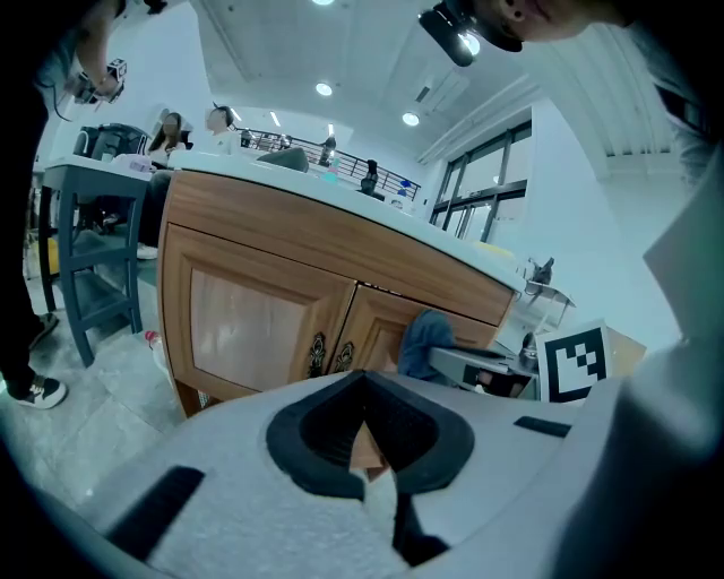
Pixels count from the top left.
Camera-to-surface at (354, 195) range, in mm? Roughly is fine.
Answer: Approximately 179 mm.
Camera-to-surface at (342, 286) range, in mm? Roughly is fine.
Answer: Approximately 206 mm.
Camera-to-surface at (475, 264) range, in mm? Roughly is fine.
Answer: Approximately 220 mm.
Camera-to-surface at (234, 186) range, in mm? Roughly is fine.
Answer: Approximately 155 mm.
Camera-to-surface at (483, 162) range, in mm? Roughly is fine.
Answer: Approximately 3290 mm.
Camera-to-surface at (252, 314) range, in mm? Roughly is fine.
Answer: Approximately 205 mm.
From this vantage point, how far off is the surface at (346, 278), in mm? Roughly is fine.
Answer: Approximately 204 mm.
